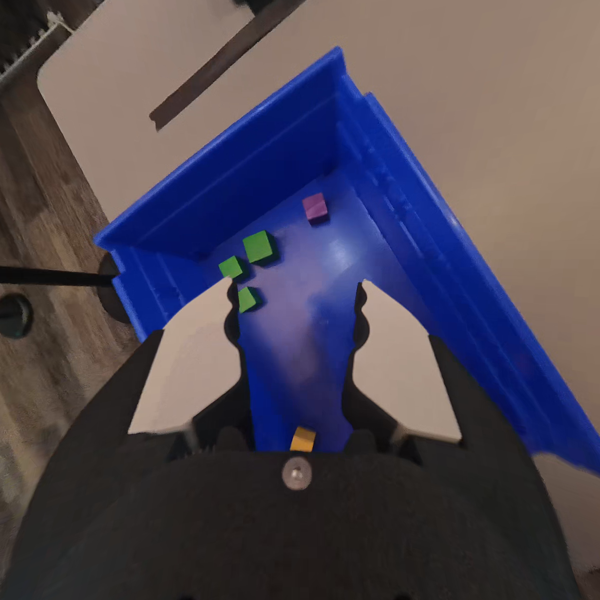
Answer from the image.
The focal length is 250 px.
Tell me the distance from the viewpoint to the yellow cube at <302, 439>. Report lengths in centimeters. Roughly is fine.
About 24 cm from the camera.
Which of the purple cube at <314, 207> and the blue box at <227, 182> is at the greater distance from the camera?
The purple cube is deeper.
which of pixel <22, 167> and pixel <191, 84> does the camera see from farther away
pixel <22, 167>
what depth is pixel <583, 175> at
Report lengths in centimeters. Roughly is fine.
It's about 21 cm away.
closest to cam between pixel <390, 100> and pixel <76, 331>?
Pretty sure it's pixel <390, 100>.
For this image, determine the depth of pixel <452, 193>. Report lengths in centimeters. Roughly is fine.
About 23 cm from the camera.
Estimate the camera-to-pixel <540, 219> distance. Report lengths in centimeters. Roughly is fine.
About 22 cm from the camera.
